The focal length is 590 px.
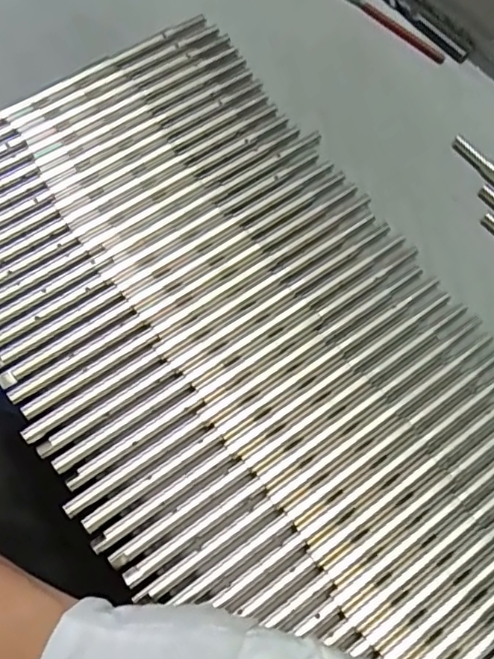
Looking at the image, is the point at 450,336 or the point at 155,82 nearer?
the point at 450,336

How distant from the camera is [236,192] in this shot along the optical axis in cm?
32.9

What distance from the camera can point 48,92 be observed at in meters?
0.34

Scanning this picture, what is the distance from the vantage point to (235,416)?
27.8 cm

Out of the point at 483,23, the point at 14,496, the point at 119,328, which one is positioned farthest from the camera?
the point at 14,496

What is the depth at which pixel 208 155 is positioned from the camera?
1.105ft

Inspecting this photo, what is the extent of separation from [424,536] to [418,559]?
0.034 ft

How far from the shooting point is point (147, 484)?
26.2 cm

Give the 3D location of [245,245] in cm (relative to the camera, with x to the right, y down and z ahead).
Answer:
(-0.1, -4.4, 31.5)

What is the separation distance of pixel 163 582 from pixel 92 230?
0.587 ft

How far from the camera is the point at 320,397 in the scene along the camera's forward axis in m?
0.28

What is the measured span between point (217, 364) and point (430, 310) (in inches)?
4.58

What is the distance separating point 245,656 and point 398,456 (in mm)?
118

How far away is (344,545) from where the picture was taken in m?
0.26

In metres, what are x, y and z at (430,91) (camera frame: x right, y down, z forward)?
(0.113, -0.147, 0.377)

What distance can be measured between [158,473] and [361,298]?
0.447ft

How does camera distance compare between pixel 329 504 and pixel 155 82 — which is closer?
pixel 329 504

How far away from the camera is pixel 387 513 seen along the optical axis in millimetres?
265

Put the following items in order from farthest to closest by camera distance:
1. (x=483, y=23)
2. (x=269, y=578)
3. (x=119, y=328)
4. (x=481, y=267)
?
(x=483, y=23) > (x=481, y=267) > (x=119, y=328) > (x=269, y=578)

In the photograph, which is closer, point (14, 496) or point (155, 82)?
point (155, 82)

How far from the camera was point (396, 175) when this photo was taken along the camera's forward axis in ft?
1.15

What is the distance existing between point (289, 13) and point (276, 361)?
0.801ft

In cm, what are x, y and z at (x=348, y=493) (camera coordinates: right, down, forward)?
(4.7, 7.6, 26.7)
